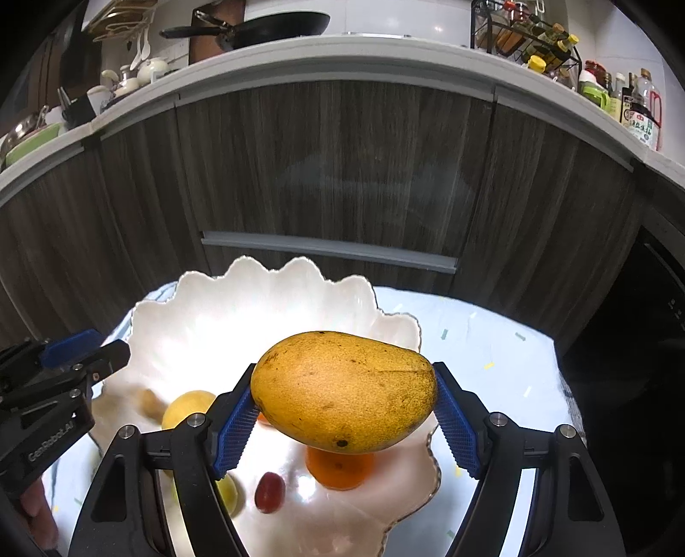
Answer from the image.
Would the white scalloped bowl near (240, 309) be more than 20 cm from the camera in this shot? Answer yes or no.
Yes

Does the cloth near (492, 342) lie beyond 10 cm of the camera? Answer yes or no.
Yes

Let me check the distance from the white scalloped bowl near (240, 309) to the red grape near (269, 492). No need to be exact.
18 cm

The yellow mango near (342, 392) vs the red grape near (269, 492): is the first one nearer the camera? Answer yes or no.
Yes

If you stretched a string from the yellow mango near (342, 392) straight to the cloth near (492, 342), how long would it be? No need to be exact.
25 cm

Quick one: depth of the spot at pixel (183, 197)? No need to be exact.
50 cm

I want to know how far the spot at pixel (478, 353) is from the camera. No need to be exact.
26 cm

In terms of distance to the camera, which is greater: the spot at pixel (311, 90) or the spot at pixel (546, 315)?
The spot at pixel (546, 315)

